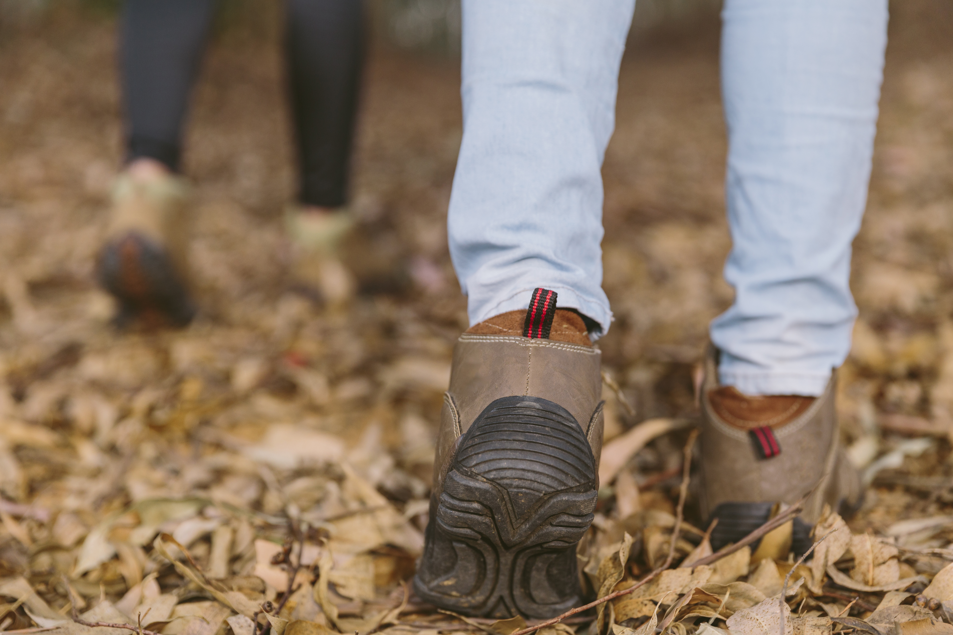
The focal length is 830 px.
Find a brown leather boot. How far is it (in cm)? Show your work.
Pixel: (514, 466)
Opposite edges: (491, 614), (542, 291)
Size in the image = √((542 − 491)² + (614 − 291)²) = 327 px
True size ≈ 17.6 cm
Distance = focal length × true size / size in the image = 830 × 17.6 / 327 = 44.7 cm
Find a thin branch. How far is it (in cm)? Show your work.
Pixel: (681, 495)
Opposite edges: (666, 568), (695, 428)
Size in the image = √((695 − 666)² + (568 − 428)²) = 143 px
True size ≈ 9.6 cm
Distance = focal length × true size / size in the image = 830 × 9.6 / 143 = 55.7 cm
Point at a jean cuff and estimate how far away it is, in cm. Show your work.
Pixel: (561, 302)
Opposite edges: (470, 313), (611, 311)
Size in the image = √((611 − 470)² + (313 − 311)²) = 141 px
True size ≈ 7.9 cm
Distance = focal length × true size / size in the image = 830 × 7.9 / 141 = 46.5 cm
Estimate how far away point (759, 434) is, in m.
0.520
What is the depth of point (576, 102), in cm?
46.6
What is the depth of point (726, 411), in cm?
53.8
